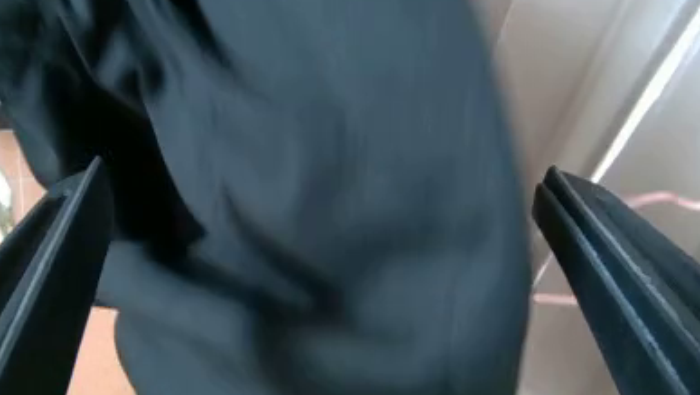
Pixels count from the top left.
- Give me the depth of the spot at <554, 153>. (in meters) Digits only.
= 0.848
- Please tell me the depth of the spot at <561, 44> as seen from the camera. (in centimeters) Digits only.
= 79.3
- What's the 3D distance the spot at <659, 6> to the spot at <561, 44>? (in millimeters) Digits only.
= 134
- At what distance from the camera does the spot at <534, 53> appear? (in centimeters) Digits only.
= 83.2
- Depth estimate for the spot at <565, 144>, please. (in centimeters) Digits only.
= 83.0
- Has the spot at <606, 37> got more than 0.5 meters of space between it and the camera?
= Yes.
